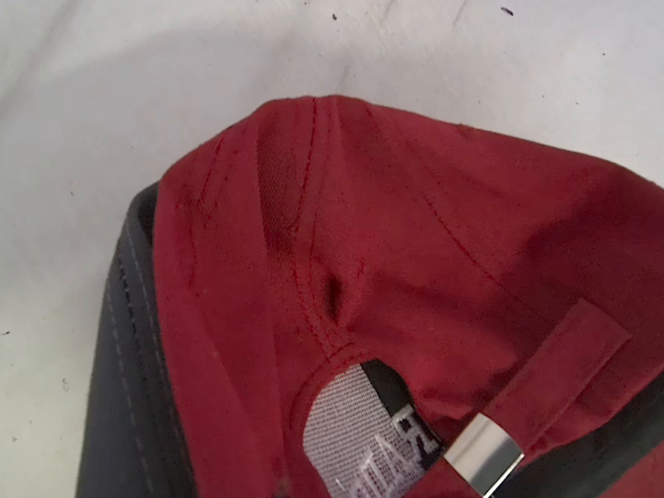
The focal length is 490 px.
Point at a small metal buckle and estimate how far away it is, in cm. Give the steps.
Pixel: (485, 455)
Edge pixels: (463, 477), (505, 431)
Size in the image = √((505 − 463)² + (477 − 431)²) = 62 px
Physical size ≈ 2.1 cm
Distance from the camera = focal length × physical size / size in the image = 490 × 2.1 / 62 = 16.6 cm
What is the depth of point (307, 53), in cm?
23.2
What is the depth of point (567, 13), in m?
0.27
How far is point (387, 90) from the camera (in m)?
0.24
